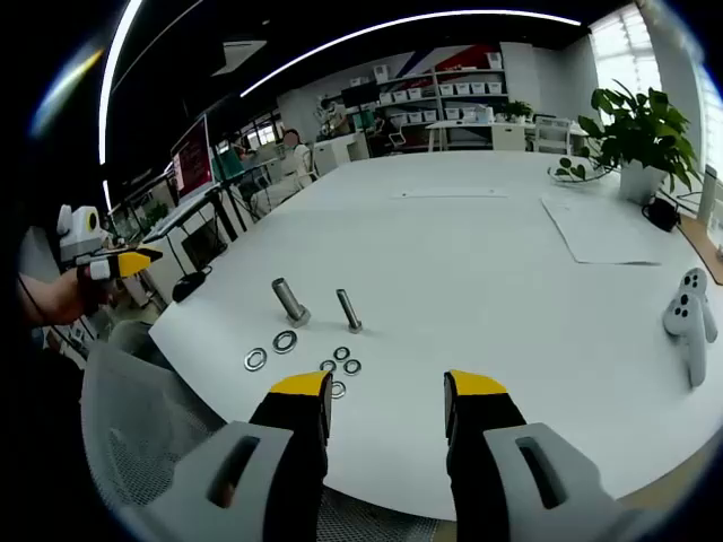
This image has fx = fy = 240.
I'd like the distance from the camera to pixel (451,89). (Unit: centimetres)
around 373.3 centimetres

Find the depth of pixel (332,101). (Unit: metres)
around 4.177 metres

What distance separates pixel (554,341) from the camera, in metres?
around 0.190 metres

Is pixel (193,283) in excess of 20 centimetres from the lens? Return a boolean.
true

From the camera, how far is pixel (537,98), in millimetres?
around 2951 millimetres

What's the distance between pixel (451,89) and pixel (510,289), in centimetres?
around 528.6 centimetres

